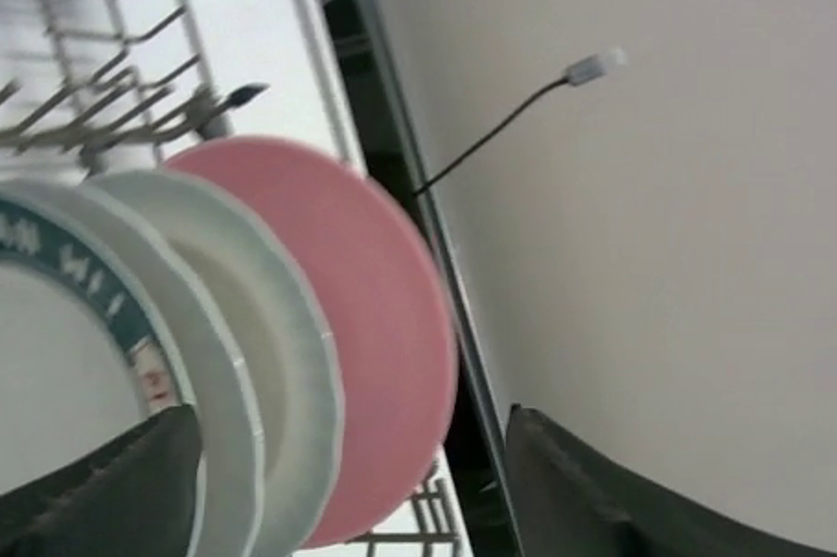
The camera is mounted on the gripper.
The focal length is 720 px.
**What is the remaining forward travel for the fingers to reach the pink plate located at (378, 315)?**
5.0 inches

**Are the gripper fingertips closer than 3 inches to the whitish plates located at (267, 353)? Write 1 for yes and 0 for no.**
0

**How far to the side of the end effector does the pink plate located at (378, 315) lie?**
right by 0.3 inches

